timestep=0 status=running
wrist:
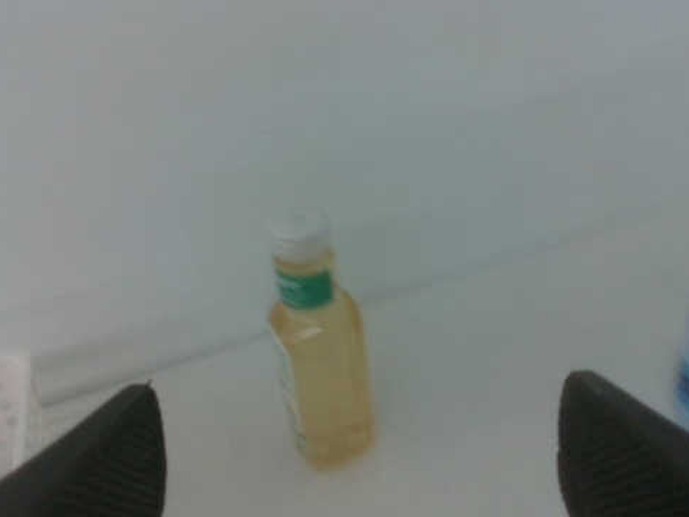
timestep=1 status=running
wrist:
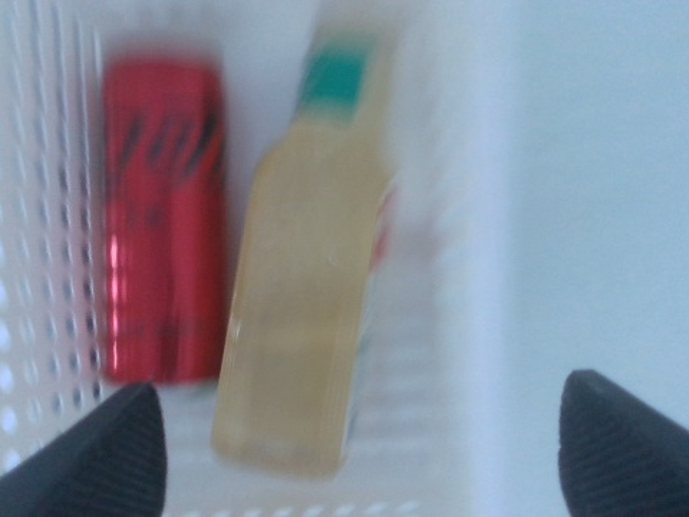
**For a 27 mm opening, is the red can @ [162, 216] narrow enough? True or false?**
False

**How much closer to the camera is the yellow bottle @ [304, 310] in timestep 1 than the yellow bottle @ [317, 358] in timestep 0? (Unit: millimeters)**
204 mm

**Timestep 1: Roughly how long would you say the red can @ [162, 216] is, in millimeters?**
128 mm

